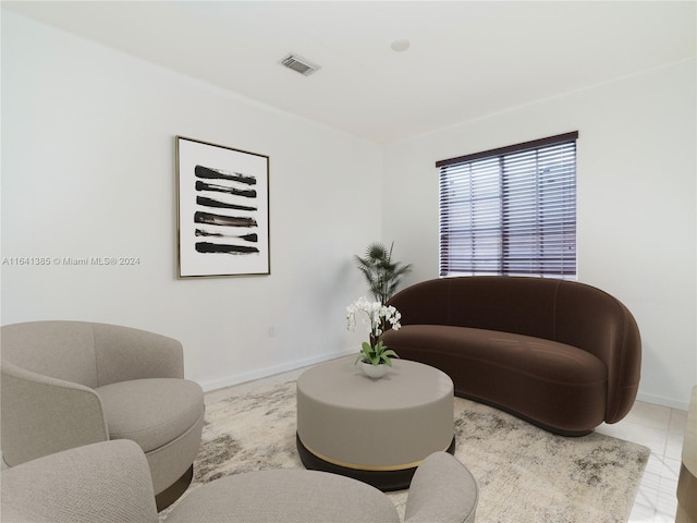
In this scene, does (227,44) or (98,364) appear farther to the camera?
(227,44)

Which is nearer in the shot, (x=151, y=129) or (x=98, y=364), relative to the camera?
(x=98, y=364)

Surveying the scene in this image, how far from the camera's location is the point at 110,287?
9.62 ft

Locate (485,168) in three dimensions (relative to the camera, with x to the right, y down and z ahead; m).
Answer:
(1.59, -1.09, 4.30)

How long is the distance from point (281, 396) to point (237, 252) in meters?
1.45

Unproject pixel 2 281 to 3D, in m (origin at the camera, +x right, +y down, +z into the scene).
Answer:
(-2.33, 0.14, 2.48)

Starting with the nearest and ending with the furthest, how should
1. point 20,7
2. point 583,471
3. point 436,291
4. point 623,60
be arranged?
point 583,471 → point 20,7 → point 623,60 → point 436,291

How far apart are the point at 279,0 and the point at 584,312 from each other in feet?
10.6

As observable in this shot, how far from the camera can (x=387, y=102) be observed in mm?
3898

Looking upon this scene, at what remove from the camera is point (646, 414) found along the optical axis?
292cm

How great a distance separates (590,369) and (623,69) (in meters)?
2.63

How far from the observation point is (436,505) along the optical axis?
0.75m

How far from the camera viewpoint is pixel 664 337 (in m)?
3.12

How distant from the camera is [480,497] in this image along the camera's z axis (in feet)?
5.98

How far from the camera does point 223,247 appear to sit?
3590 mm

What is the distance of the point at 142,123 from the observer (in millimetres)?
3100

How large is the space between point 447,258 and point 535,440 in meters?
2.53

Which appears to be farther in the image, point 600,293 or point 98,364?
point 600,293

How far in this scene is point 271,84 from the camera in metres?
3.50

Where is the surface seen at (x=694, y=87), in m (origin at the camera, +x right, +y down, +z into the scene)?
(2.82, -1.42, 3.00)

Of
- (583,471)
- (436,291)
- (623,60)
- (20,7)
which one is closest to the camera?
(583,471)

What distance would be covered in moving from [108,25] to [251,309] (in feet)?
8.50

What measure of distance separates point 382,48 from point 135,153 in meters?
2.19
